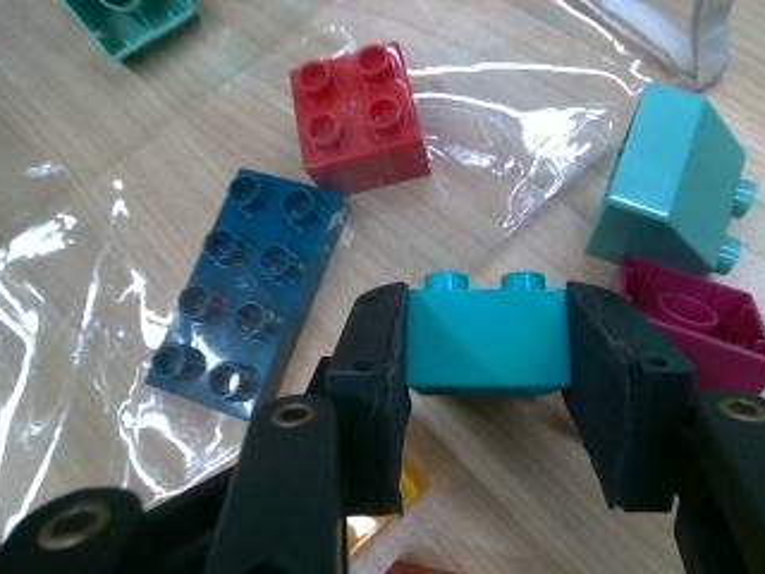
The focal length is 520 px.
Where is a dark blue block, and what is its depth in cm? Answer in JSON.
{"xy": [221, 355], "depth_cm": 13.0}
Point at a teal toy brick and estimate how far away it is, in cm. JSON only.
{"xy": [675, 194], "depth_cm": 10.7}
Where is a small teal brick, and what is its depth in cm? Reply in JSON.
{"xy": [127, 25], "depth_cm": 16.5}
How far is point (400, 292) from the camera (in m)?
0.094
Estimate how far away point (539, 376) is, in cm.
8.6
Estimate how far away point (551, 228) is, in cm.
14.1
